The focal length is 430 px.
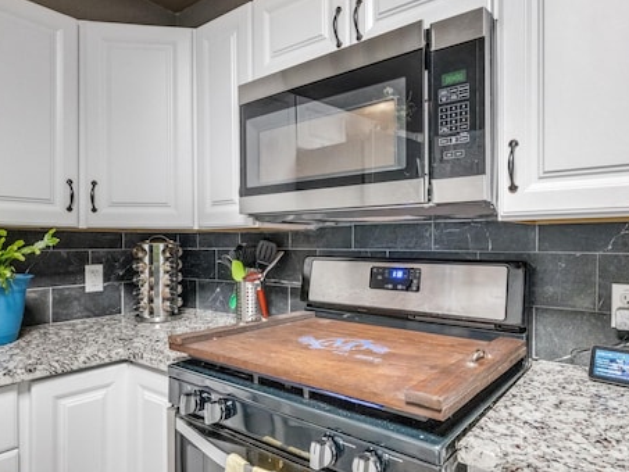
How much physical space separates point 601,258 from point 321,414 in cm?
84

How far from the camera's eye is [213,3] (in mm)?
2173

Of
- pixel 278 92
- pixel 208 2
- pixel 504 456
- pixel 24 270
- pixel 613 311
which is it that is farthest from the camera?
pixel 208 2

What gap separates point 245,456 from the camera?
1006mm

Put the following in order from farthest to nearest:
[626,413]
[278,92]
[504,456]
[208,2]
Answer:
1. [208,2]
2. [278,92]
3. [626,413]
4. [504,456]

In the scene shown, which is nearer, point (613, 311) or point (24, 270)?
point (613, 311)

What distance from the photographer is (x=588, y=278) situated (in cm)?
115

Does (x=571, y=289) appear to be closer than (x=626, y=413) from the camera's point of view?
No

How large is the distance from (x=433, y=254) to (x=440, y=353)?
396 mm

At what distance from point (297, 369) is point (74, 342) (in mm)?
1013

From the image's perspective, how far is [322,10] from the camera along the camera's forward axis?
1.33 m

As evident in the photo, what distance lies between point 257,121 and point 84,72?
0.78 metres

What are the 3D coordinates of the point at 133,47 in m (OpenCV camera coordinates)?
(-0.72, -0.75, 1.74)

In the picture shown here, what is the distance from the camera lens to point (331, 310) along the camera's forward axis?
1.57 m

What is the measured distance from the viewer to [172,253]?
1.99 metres

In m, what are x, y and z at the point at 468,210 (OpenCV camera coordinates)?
(0.40, -0.07, 1.13)

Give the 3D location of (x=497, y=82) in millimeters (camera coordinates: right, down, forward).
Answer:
(435, -363, 1032)

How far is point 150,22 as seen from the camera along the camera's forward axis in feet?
7.33

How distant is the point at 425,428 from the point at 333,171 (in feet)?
2.28

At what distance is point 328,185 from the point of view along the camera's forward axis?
1212mm

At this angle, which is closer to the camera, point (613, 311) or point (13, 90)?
point (613, 311)

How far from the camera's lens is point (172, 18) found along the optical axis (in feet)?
7.73

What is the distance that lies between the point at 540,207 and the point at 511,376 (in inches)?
17.0
